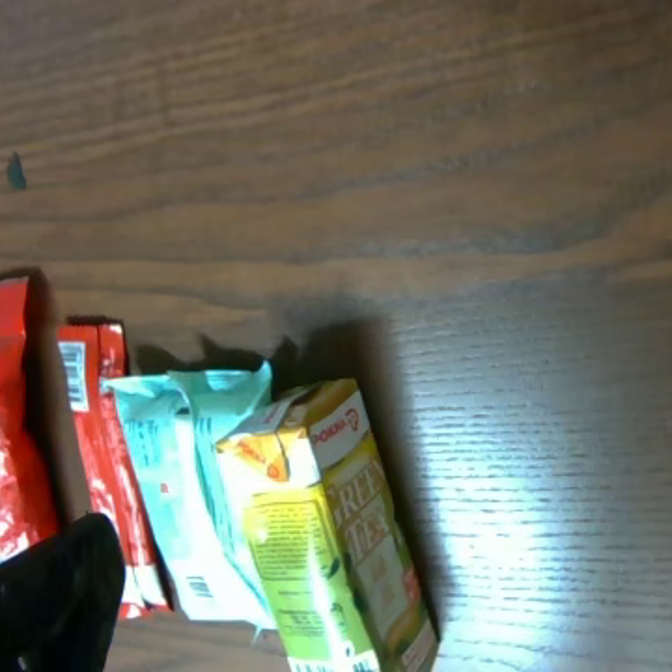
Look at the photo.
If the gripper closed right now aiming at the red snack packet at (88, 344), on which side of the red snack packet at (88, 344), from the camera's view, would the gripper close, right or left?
right
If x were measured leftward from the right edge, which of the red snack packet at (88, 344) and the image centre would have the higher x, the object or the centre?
the object
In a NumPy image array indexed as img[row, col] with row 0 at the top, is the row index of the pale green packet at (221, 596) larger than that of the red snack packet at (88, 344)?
yes
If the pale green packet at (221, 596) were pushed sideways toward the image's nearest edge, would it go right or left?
left
